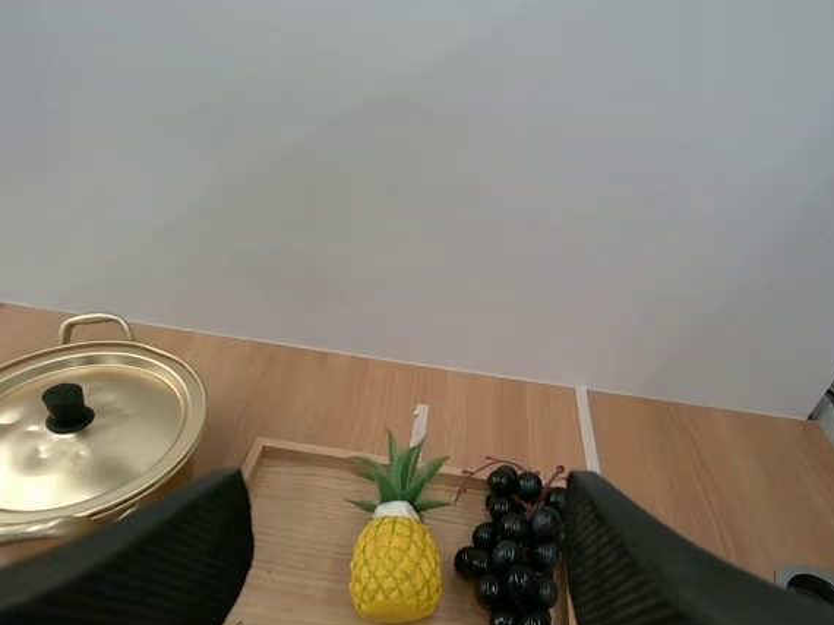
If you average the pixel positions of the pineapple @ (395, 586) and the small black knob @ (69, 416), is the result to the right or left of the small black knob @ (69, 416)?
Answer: right
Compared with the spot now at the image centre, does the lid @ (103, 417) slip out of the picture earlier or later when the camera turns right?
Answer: earlier
